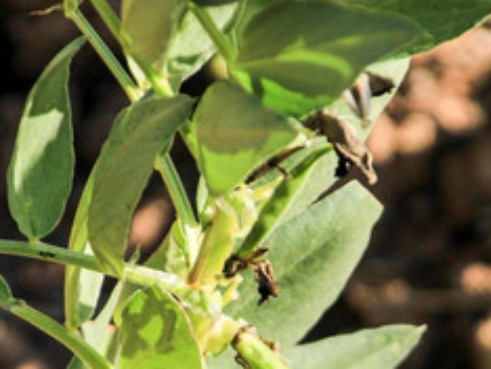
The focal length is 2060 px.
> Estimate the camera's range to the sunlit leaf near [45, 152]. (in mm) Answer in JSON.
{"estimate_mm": 433}
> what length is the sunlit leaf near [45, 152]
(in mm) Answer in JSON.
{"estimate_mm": 42}
